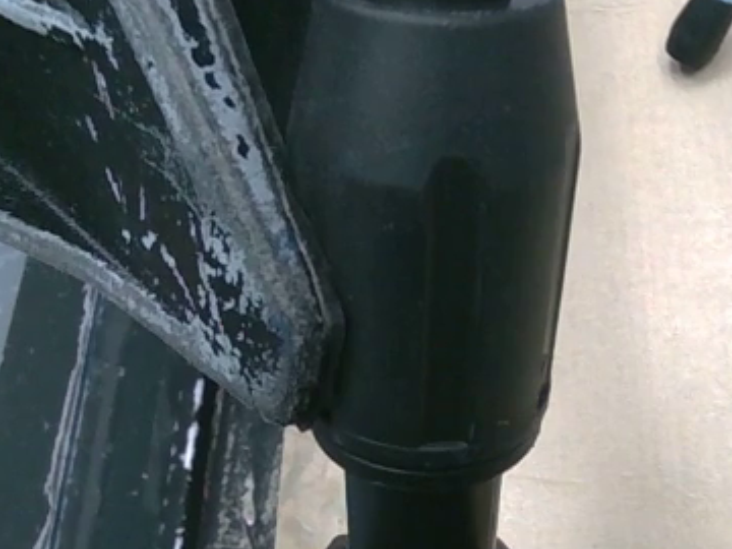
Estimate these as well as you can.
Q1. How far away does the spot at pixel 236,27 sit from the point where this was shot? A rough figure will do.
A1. 78 millimetres

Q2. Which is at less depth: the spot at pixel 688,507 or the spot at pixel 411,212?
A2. the spot at pixel 411,212

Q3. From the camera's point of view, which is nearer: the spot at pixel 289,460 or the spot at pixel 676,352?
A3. the spot at pixel 676,352

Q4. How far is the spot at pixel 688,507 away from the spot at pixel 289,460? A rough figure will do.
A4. 147 millimetres

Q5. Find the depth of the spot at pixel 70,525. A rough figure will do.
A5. 357 millimetres

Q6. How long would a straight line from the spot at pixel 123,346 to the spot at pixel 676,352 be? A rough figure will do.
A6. 232 millimetres

